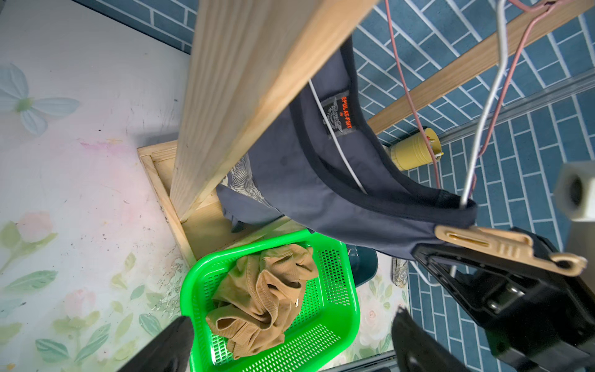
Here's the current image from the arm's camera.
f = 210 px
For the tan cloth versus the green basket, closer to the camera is the tan cloth.
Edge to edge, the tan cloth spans 18.2cm.
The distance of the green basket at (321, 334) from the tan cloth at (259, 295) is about 22.1cm.
